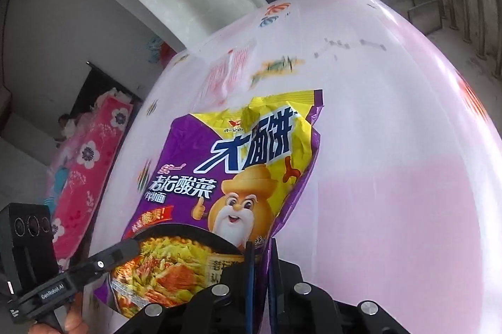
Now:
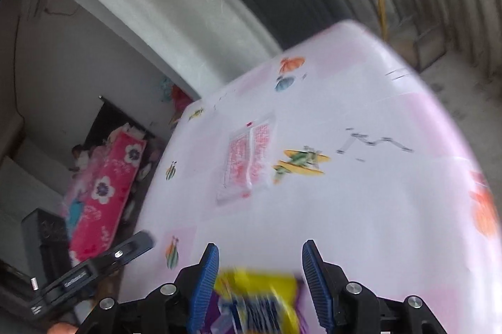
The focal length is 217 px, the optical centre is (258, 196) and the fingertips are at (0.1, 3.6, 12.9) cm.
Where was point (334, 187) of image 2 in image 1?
[309, 79]
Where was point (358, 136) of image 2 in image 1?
[335, 43]
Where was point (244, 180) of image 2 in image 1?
[220, 90]
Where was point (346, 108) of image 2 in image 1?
[324, 27]
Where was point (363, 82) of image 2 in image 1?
[344, 11]
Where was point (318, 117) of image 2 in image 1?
[297, 36]
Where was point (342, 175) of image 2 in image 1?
[316, 72]
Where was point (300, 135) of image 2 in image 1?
[278, 50]
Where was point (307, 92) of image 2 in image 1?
[289, 24]
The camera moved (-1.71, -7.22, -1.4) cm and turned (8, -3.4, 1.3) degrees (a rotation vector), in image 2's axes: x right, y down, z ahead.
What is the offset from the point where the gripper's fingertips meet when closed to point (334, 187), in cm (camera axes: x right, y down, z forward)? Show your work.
In image 1: (309, 79)
Lens distortion: too large to triangulate
Estimated depth ≈ 19.3 cm
Right of the camera ≈ 7.0 cm
Down from the camera ≈ -0.8 cm
Offset = (right, down, depth) - fingertips = (7.0, -0.8, 19.3) - (0.1, 3.6, 12.9) = (6.9, -4.4, 6.4) cm
If I closed now, would that point be between the fingertips? no
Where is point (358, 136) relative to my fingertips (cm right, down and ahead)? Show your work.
In image 1: (335, 43)
Lens distortion: too large to triangulate
Estimated depth ≈ 20.1 cm
Right of the camera ≈ 10.3 cm
Down from the camera ≈ -6.1 cm
Offset = (right, down, depth) - fingertips = (10.3, -6.1, 20.1) - (0.1, 3.6, 12.9) = (10.2, -9.7, 7.2) cm
If I closed now, would that point be between the fingertips? no
